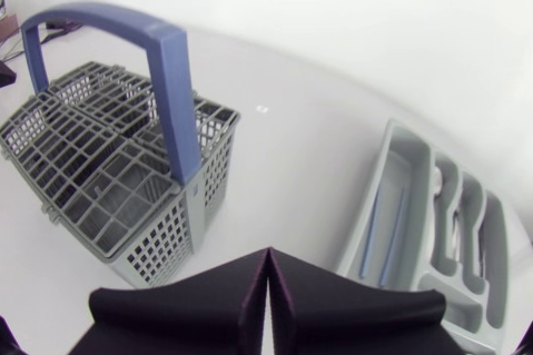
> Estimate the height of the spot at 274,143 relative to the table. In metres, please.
0.000 m
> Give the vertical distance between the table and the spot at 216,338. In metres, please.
0.192 m
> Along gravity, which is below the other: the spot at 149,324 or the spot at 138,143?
The spot at 138,143
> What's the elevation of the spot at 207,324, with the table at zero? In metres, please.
0.195 m
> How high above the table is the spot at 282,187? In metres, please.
0.000 m
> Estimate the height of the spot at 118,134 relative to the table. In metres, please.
0.121 m
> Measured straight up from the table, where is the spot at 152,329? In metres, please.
0.190 m
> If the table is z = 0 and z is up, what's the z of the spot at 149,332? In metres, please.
0.188 m
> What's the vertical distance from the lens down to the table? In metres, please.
0.239 m
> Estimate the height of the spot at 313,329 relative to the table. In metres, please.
0.196 m
